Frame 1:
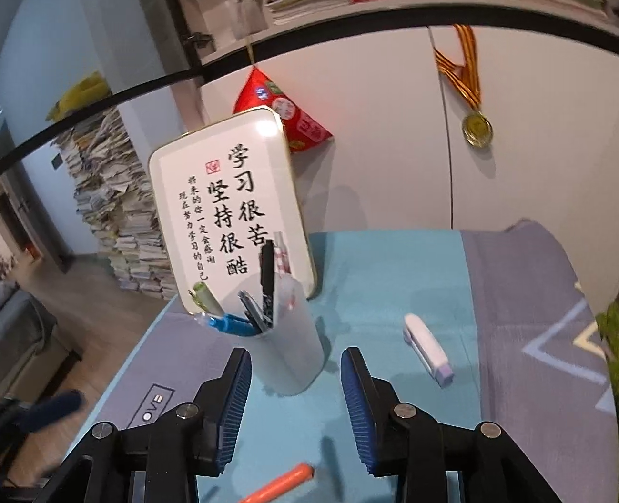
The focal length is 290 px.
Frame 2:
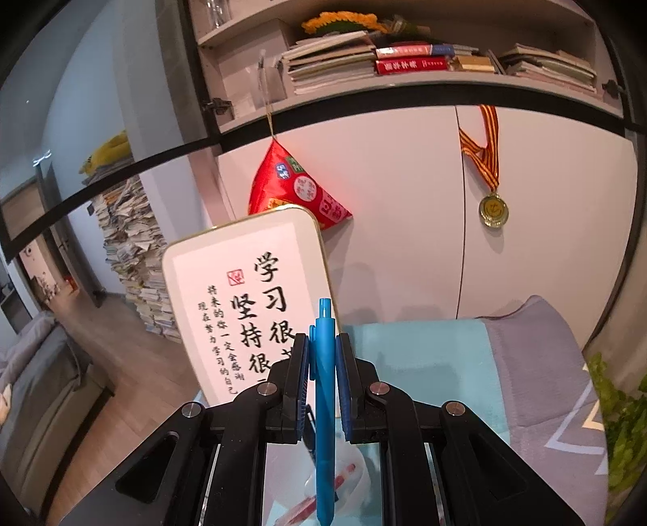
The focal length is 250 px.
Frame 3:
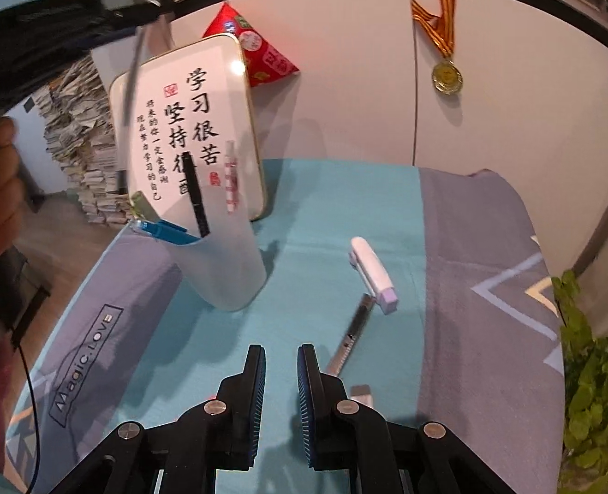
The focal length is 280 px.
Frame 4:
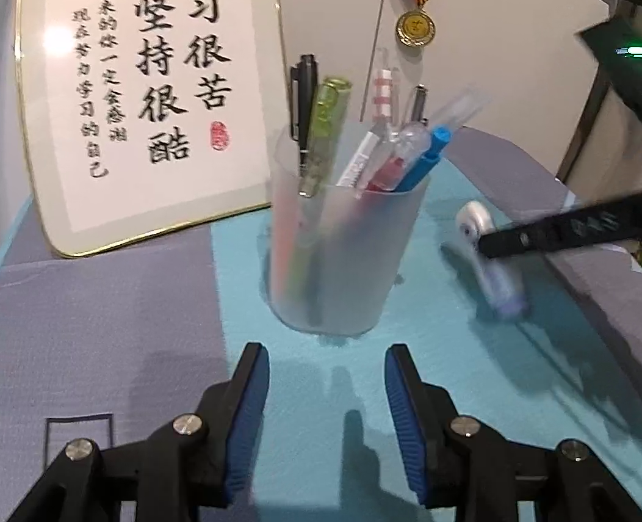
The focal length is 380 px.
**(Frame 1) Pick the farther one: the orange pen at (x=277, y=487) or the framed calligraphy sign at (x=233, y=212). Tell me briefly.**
That's the framed calligraphy sign.

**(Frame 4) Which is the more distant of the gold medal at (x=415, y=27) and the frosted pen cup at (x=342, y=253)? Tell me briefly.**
The gold medal is the farther one.

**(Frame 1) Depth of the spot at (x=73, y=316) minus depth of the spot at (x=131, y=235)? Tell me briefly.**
The gap is 349 mm.

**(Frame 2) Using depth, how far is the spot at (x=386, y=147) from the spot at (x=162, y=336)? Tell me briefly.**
Approximately 1596 mm.

